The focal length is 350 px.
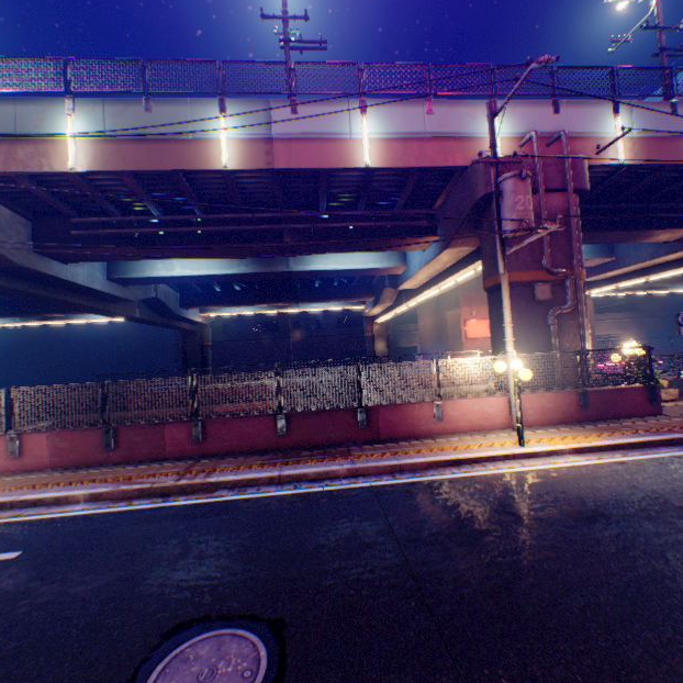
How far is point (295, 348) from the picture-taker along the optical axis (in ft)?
178

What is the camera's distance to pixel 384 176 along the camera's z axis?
14.1 meters

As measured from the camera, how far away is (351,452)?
921 centimetres

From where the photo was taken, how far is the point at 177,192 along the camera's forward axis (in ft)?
46.5

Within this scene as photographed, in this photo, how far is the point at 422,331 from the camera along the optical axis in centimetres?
4032

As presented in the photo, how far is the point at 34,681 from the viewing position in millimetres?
3223

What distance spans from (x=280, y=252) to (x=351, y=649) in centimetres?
1610

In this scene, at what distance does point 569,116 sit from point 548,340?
890cm

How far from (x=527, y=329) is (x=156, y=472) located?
12.2 meters

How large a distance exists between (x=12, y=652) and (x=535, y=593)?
18.0 ft

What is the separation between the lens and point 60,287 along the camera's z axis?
18.3 meters

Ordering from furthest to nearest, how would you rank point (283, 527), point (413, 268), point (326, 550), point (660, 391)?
point (413, 268), point (660, 391), point (283, 527), point (326, 550)

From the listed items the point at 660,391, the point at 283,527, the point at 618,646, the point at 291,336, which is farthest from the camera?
the point at 291,336

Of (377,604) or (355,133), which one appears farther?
(355,133)

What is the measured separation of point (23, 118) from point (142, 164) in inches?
159

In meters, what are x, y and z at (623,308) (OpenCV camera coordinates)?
(47.77, -5.68, 59.09)

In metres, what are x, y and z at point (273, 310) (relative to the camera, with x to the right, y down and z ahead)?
(-7.19, -3.34, 37.60)

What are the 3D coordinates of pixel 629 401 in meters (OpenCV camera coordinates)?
(9.03, 1.87, 10.92)

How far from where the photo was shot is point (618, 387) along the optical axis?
1102 cm

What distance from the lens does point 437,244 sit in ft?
54.3

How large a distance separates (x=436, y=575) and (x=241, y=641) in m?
2.31

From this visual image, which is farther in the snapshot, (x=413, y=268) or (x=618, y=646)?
(x=413, y=268)

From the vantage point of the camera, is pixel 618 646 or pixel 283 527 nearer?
pixel 618 646
